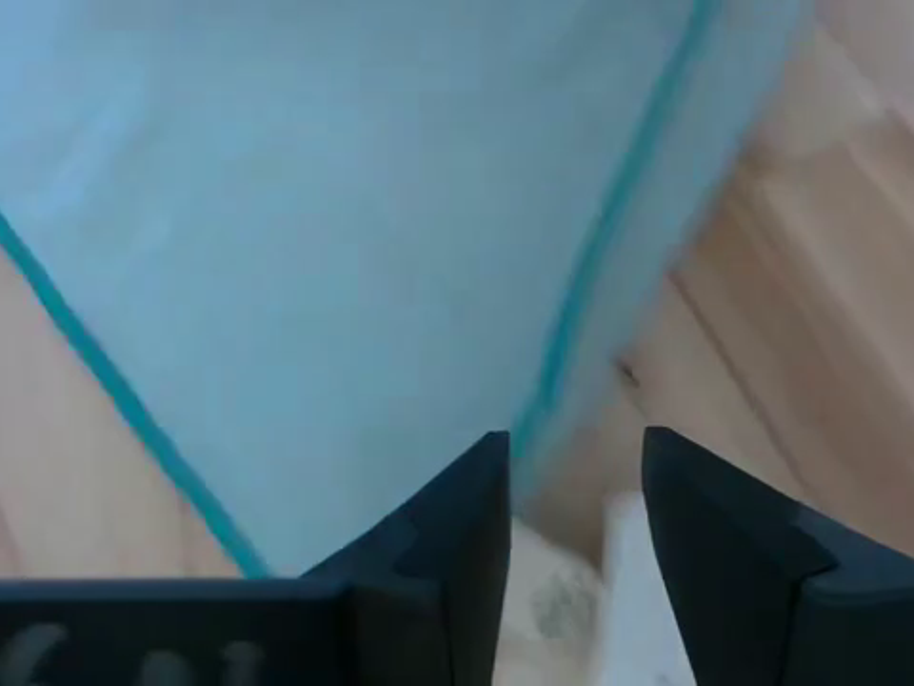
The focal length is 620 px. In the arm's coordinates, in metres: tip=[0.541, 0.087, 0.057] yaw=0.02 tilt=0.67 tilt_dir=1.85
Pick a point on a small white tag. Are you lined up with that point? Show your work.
Small white tag: pixel (625, 570)
Spot straight below the gripper: (598, 482)
Gap right in the picture ≈ 0.006 m
Gap up in the picture ≈ -0.021 m
Picture right, in the arm's axes = (cos(yaw), sin(yaw)) = (cos(0.02), sin(0.02)) = (1.000, 0.020)
Picture up, in the arm's axes = (-sin(yaw), cos(yaw)) = (-0.020, 1.000)
Move = gap right · picture right + gap up · picture up = 0.006 · (1.000, 0.020) + (-0.021) · (-0.020, 1.000) = (0.006, -0.021) m
Target = tip + move = (0.541, 0.087) + (0.006, -0.021) = (0.547, 0.066) m
Distance to move = √(0.006² + (-0.021)²) = 0.022 m
Lined up (within 0.02 m)? 0.022 ≥ 0.02, so no
